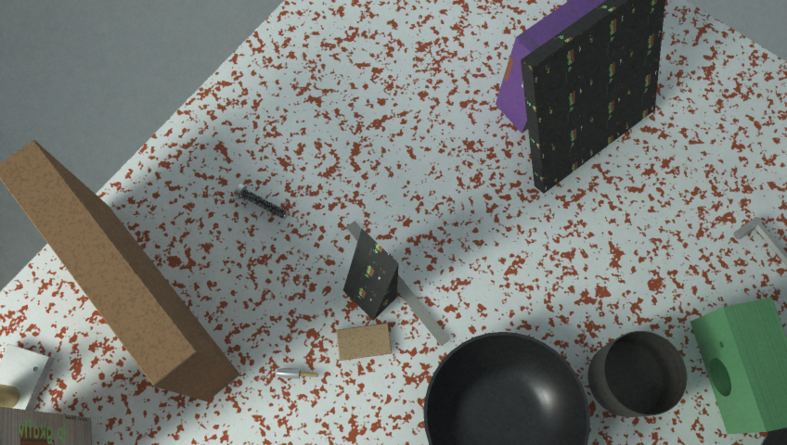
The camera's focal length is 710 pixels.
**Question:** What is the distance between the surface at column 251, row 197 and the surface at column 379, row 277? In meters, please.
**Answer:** 0.187 m

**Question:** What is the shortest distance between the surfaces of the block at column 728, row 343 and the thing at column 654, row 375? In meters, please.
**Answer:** 0.044 m

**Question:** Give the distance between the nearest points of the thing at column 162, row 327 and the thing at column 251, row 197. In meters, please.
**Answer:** 0.107 m

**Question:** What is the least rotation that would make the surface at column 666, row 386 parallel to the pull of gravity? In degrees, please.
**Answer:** 3 degrees

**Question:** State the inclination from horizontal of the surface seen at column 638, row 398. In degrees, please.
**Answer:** 0 degrees

